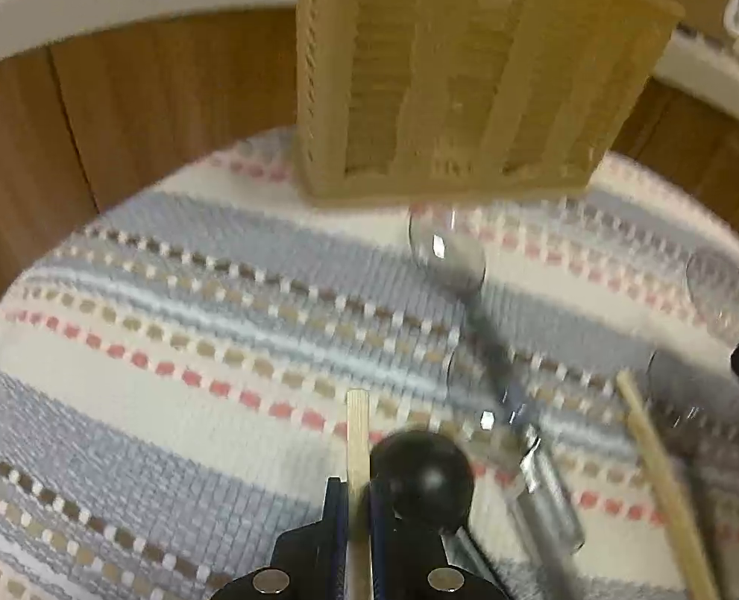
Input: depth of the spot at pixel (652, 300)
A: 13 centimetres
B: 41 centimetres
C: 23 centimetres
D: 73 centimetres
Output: C
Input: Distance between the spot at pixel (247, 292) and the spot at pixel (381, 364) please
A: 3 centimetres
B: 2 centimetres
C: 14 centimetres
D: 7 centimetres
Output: D
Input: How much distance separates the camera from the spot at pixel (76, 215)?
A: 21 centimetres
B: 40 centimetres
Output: B
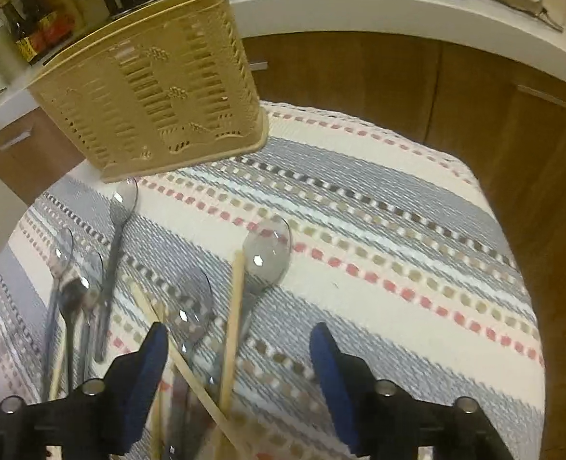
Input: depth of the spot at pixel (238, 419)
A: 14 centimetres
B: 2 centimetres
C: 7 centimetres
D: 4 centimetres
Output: A
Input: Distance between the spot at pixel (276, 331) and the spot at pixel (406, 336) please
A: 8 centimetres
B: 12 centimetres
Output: A
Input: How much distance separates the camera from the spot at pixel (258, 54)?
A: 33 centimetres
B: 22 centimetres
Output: A
